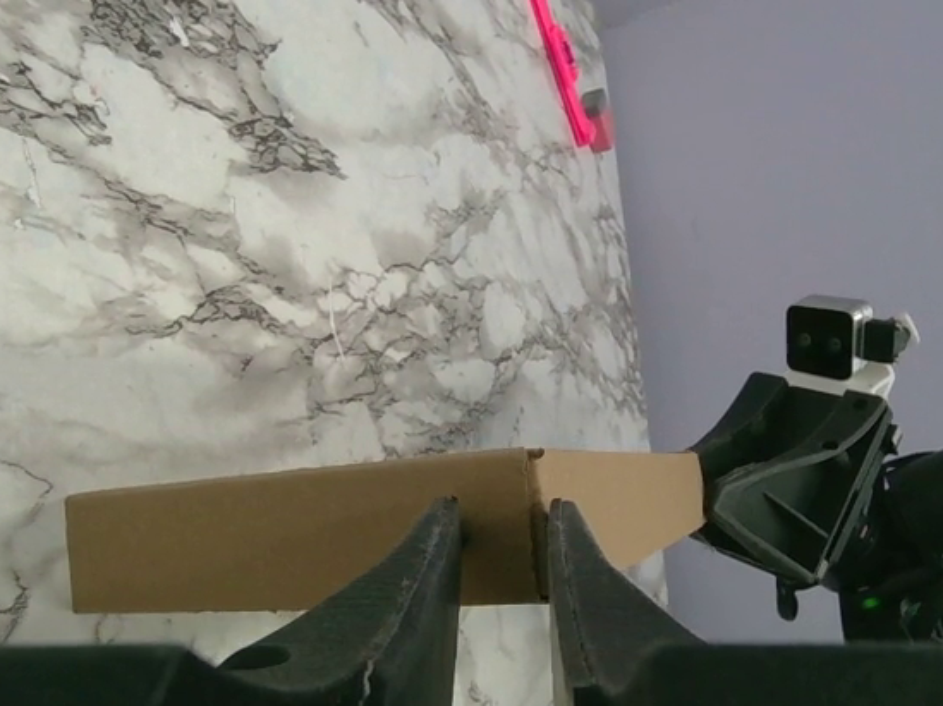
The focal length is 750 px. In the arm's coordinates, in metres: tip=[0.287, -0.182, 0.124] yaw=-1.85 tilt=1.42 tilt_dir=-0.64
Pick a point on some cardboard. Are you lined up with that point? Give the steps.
Cardboard: pixel (249, 541)
Spot straight below the gripper: (308, 530)
Offset right in the image: about 0.001 m
Offset up in the image: about -0.002 m
Image right, in the arm's axes = (cos(yaw), sin(yaw)) = (cos(-1.85), sin(-1.85)) = (-0.276, -0.961)
Image up, in the arm's axes = (-sin(yaw), cos(yaw)) = (0.961, -0.276)
Move = offset right * image right + offset up * image up = 0.001 * (-0.276, -0.961) + (-0.002) * (0.961, -0.276) = (-0.002, 0.000) m
Goal = tip + move = (0.287, -0.182) + (-0.002, 0.000) = (0.285, -0.182) m
Length of the move = sqrt((-0.002)^2 + 0.000^2) = 0.002 m
Lined up (within 0.02 m)? 0.002 < 0.02, so yes
